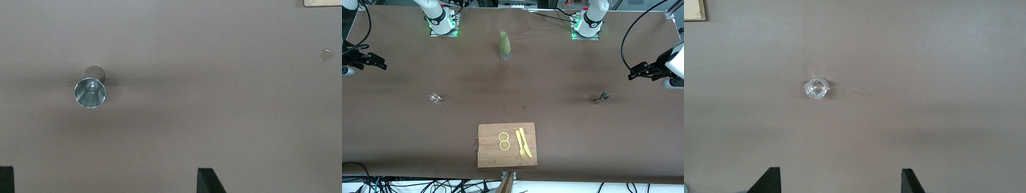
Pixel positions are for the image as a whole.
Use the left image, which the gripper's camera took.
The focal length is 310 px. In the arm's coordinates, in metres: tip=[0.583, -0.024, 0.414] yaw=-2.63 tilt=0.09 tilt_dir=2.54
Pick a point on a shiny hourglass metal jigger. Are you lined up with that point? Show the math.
Shiny hourglass metal jigger: pixel (90, 92)
Where the gripper would land: (112, 50)
Gap right in the picture ~ -0.036 m
Gap up in the picture ~ -0.050 m
Picture right, in the arm's axes = (cos(yaw), sin(yaw)) = (cos(-2.63), sin(-2.63)) = (-0.872, -0.490)
Picture up, in the arm's axes = (-sin(yaw), cos(yaw)) = (0.490, -0.872)
Move = gap right * picture right + gap up * picture up = -0.036 * (-0.872, -0.490) + (-0.050) * (0.490, -0.872) = (0.007, 0.061) m
Goal = tip + move = (0.583, -0.024) + (0.007, 0.061) = (0.590, 0.037) m
Distance to move = sqrt(0.007**2 + 0.061**2) = 0.061 m
Lined up (within 0.02 m)? 0.061 >= 0.02, so no
